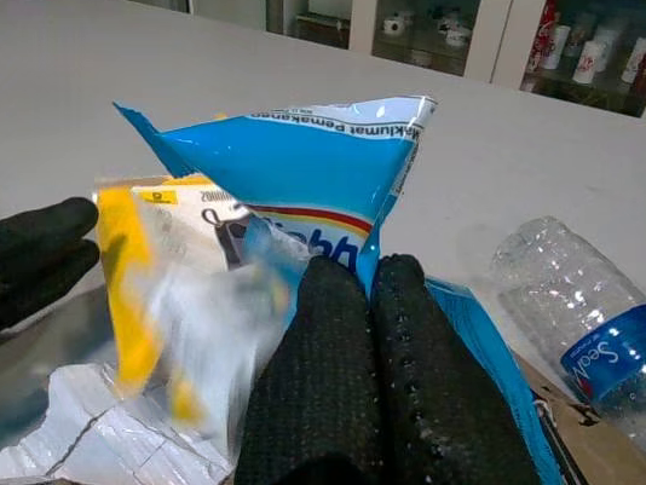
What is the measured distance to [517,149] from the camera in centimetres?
44.2

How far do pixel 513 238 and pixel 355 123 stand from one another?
0.18 meters

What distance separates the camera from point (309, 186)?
0.10 meters

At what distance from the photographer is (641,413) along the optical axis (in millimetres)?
190

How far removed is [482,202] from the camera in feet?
1.18

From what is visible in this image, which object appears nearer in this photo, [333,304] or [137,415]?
[333,304]

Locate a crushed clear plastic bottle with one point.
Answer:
(599, 316)

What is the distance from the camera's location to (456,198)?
1.192ft

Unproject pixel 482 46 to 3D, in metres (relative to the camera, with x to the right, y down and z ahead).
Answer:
(0.351, -0.433, 1.059)

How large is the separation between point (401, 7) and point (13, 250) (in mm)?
1164

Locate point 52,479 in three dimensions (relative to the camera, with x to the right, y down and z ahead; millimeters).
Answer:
(-93, 82, 167)

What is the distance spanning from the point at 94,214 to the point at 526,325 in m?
0.22

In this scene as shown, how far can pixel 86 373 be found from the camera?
19.7cm

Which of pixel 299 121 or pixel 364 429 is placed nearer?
pixel 364 429

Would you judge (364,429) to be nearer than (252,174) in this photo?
Yes

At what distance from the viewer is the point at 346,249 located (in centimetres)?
10.0

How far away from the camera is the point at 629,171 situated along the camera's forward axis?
42.0 cm

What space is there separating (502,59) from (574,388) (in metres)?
0.99
